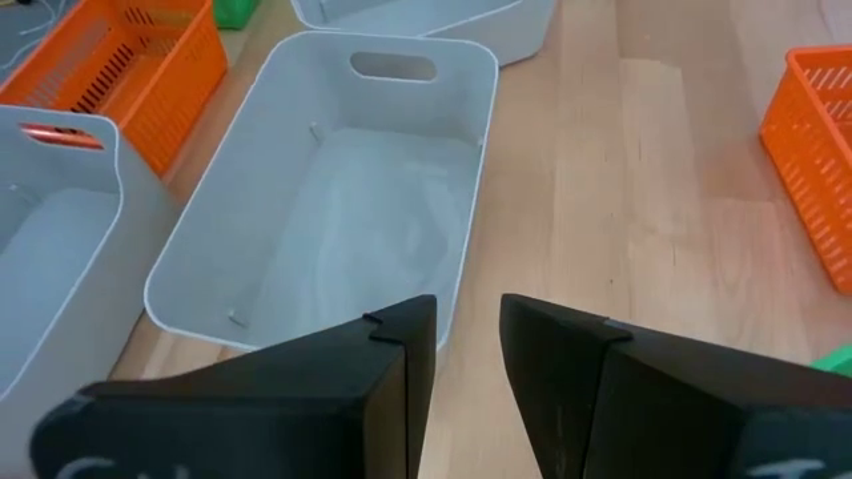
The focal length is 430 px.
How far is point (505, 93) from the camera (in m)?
0.349
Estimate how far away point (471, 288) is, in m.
0.268
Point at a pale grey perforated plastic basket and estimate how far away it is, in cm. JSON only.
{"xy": [321, 233], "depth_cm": 29.6}
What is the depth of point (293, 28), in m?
0.415
